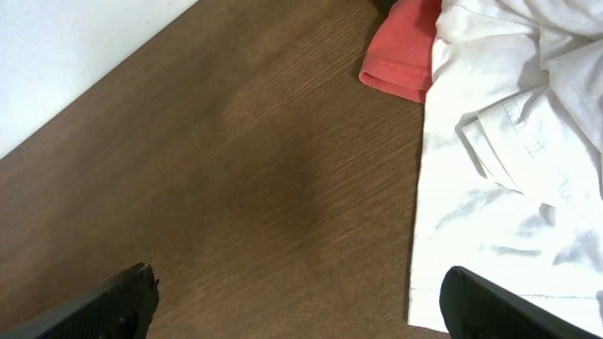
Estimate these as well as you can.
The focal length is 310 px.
From the fingertips, the distance to the white garment at 510,205 comes to 6 inches.
Compared with the jaws, the red garment at 397,66 is off to the right.
